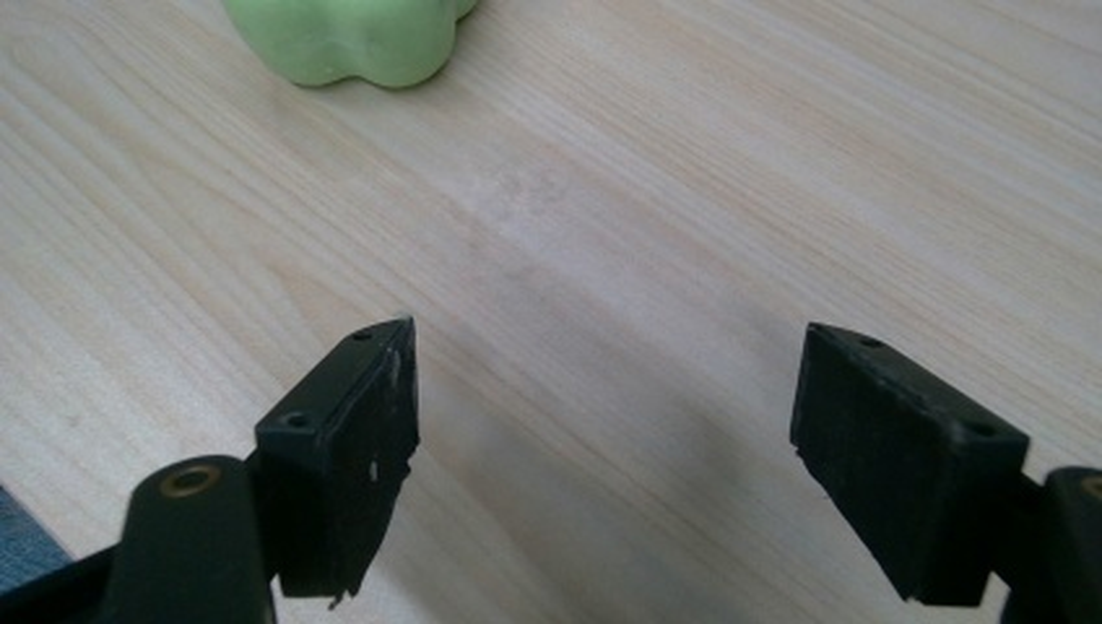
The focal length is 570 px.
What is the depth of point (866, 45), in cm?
15.6
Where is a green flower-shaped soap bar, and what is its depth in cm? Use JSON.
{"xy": [323, 42], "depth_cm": 12.9}
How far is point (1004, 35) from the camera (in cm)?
15.8
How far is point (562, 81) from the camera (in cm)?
15.1
